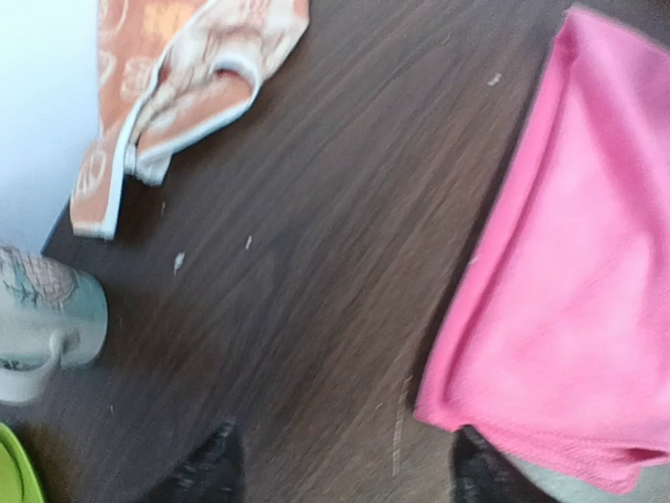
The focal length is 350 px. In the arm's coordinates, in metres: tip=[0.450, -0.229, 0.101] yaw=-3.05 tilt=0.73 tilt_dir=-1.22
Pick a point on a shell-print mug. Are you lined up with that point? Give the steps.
Shell-print mug: pixel (52, 303)
Spot straight below the gripper: (384, 407)
Error right in the picture: about -0.201 m
Error up in the picture: about 0.047 m
Picture right, in the arm's axes = (cos(yaw), sin(yaw)) = (cos(-3.05), sin(-3.05)) = (-0.996, -0.091)
Picture up, in the arm's axes = (-sin(yaw), cos(yaw)) = (0.091, -0.996)
Move = error right * picture right + error up * picture up = -0.201 * (-0.996, -0.091) + 0.047 * (0.091, -0.996) = (0.204, -0.029) m
New position = tip + move = (0.450, -0.229) + (0.204, -0.029) = (0.654, -0.258) m
Length of the move = sqrt(0.204^2 + (-0.029)^2) = 0.206 m
Lined up (within 0.02 m)? 0.206 >= 0.02, so no
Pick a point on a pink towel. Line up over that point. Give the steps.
Pink towel: pixel (550, 358)
Spot straight below the gripper: (384, 407)
Error right in the picture: about 0.086 m
Error up in the picture: about 0.021 m
Picture right, in the arm's axes = (cos(yaw), sin(yaw)) = (cos(-3.05), sin(-3.05)) = (-0.996, -0.091)
Picture up, in the arm's axes = (-sin(yaw), cos(yaw)) = (0.091, -0.996)
Move = error right * picture right + error up * picture up = 0.086 * (-0.996, -0.091) + 0.021 * (0.091, -0.996) = (-0.084, -0.029) m
New position = tip + move = (0.450, -0.229) + (-0.084, -0.029) = (0.366, -0.258) m
Length of the move = sqrt((-0.084)^2 + (-0.029)^2) = 0.089 m
Already lined up (within 0.02 m)? 0.089 >= 0.02, so no
